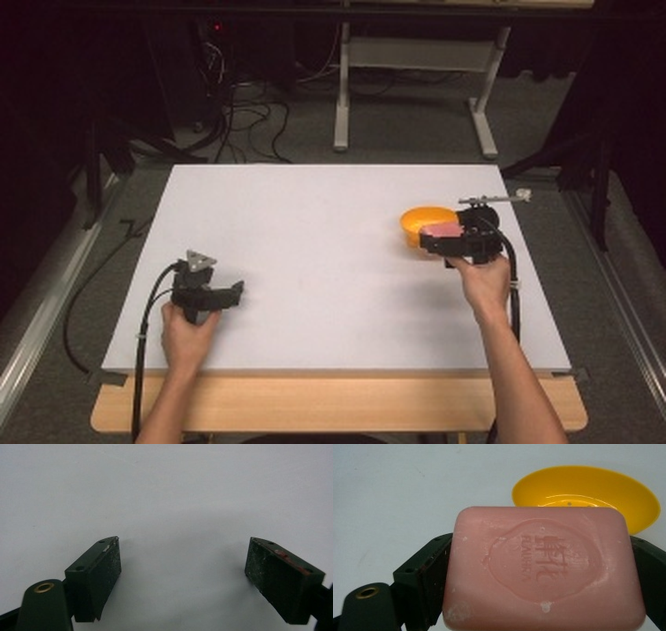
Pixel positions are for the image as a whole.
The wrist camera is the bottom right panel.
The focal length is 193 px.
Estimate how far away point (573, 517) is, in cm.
8.2
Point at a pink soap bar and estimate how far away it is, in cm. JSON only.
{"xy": [543, 572], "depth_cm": 7.2}
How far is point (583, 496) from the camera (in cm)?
19.7
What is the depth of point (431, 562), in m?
0.07
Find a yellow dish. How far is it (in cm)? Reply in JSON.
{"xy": [616, 493], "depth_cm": 18.0}
